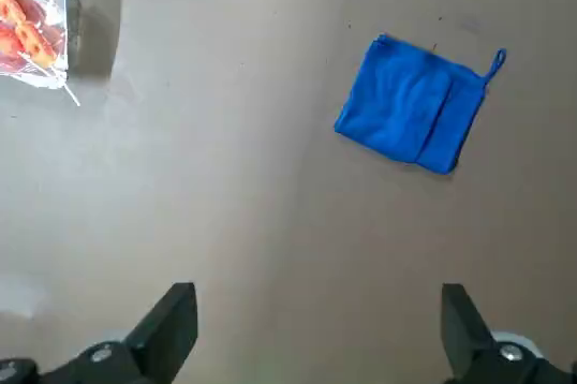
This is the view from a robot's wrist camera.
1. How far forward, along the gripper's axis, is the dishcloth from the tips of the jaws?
42cm or so.
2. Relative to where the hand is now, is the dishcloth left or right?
Right, as far as I can tell.
